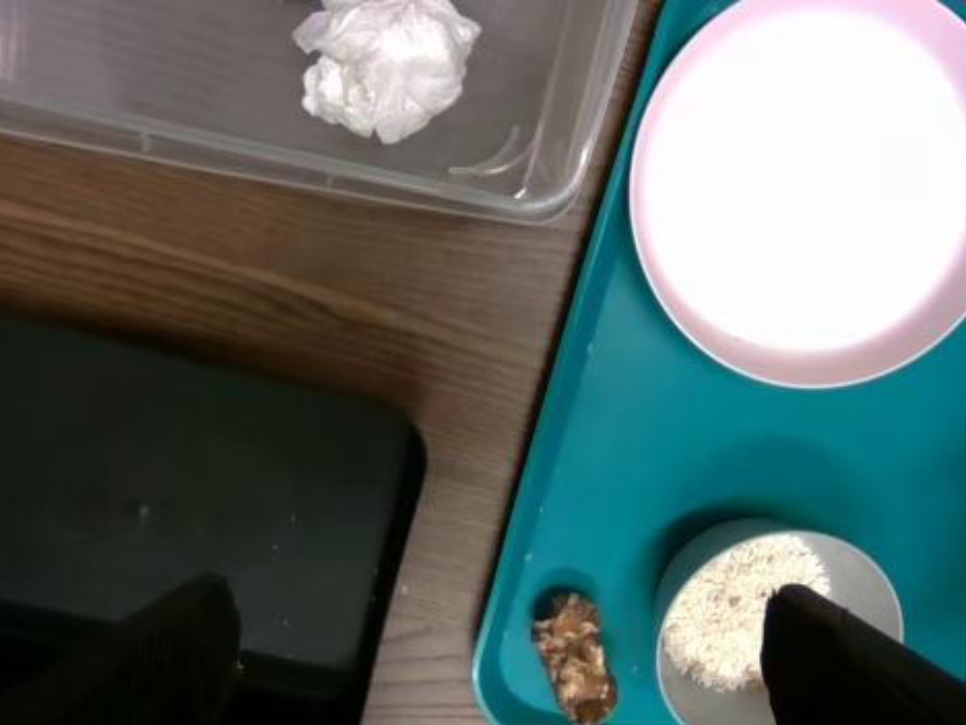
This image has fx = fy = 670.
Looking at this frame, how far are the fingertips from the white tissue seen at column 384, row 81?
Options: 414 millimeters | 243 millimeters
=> 243 millimeters
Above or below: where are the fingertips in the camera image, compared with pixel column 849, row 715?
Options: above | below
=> above
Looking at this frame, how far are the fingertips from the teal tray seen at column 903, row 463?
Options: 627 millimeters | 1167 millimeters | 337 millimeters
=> 337 millimeters
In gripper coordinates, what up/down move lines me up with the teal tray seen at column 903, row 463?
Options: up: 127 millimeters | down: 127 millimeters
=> down: 127 millimeters
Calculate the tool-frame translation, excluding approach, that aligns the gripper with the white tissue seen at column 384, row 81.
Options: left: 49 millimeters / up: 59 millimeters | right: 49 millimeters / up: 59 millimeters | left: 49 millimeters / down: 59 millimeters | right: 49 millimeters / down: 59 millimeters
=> left: 49 millimeters / up: 59 millimeters
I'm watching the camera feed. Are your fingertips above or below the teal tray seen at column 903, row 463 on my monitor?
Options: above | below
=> below
